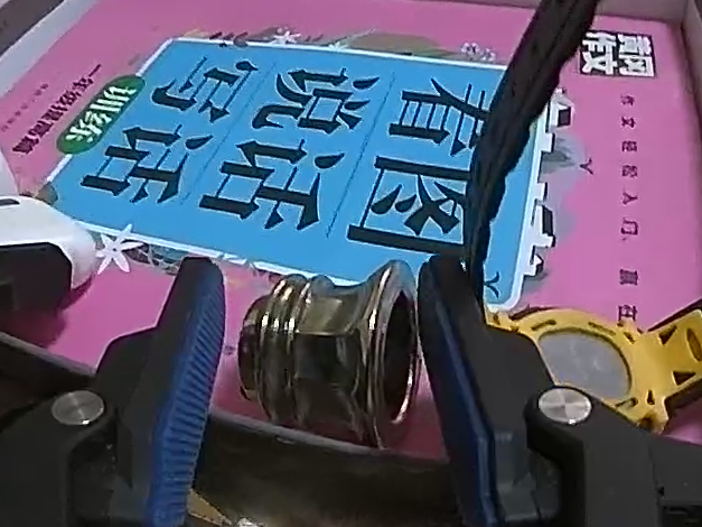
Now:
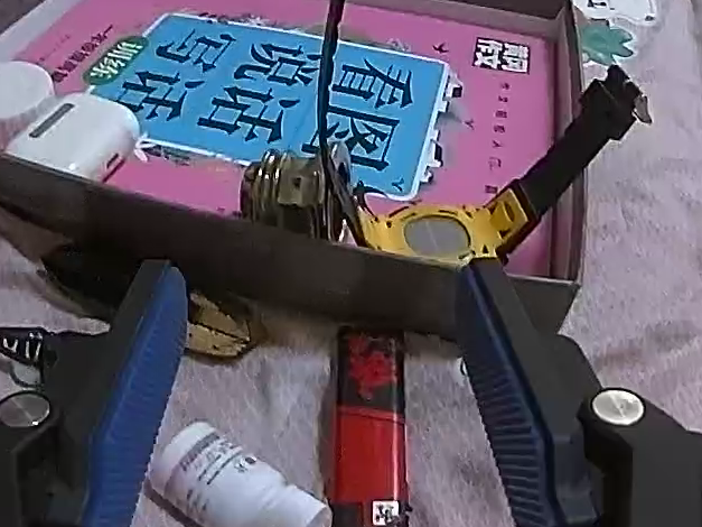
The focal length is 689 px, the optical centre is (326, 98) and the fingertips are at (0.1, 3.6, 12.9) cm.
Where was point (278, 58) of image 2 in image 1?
[313, 91]
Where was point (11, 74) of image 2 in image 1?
out of view
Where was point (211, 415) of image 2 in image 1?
out of view
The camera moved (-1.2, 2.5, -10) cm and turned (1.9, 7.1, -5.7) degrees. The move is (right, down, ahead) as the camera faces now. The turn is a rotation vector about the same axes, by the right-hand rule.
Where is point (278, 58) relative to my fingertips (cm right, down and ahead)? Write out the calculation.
Same point in image 1: (313, 91)
Lens distortion: small
Corrected for the turn = (313, 91) rotated by (-1.9, -7.1, 5.7) degrees = (227, 108)
Disparity in x = 227 - 278 = -51 px
Pixels from centre = 227 - 326 = -99 px
Depth = (focal length * move right - pixels from centre * move ahead) / disparity = (689 * (-1.2) - (-99) * (-10)) / (-51) = (-826.8 - 990) / (-51) = -1816.8 / (-51) = 35.6 cm
Right of the camera = (x - centre x) * depth / focal length = (278 - 326) * 35.6 / 689 = -2.5 cm
Down from the camera = (y - centre y) * depth / focal length = (58 - 98) * 35.6 / 689 = -2.1 cm
Offset = (right, down, depth) - fingertips = (-2.5, -2.1, 35.6) - (0.1, 3.6, 12.9) = (-2.6, -5.7, 22.7) cm
Would closing now pinch that exact spot? no
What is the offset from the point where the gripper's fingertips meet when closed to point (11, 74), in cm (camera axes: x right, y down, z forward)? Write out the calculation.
Same point in image 1: out of view, so can't triangulate
Depth ≈ 30.7 cm
Right of the camera ≈ -15.1 cm
Down from the camera ≈ -1.2 cm
Offset = (right, down, depth) - fingertips = (-15.1, -1.2, 30.7) - (0.1, 3.6, 12.9) = (-15.2, -4.8, 17.8) cm
Would closing now pinch that exact spot? no
